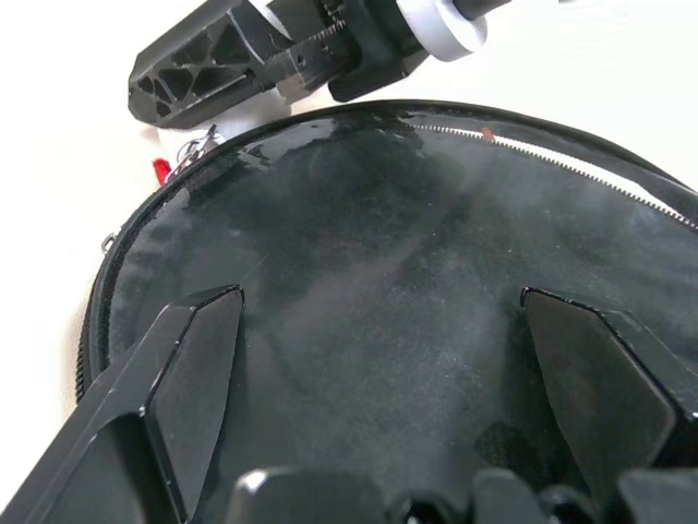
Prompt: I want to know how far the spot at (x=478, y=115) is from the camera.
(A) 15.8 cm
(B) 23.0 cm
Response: (A)

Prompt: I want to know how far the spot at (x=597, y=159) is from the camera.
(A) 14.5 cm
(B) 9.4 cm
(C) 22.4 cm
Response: (A)

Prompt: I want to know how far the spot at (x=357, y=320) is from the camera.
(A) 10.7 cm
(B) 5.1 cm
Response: (A)

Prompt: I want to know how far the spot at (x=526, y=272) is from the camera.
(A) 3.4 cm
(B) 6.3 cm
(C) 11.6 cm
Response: (C)

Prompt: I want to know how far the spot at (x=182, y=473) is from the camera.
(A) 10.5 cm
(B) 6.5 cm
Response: (B)

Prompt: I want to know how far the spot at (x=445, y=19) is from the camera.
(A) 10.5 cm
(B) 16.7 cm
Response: (A)

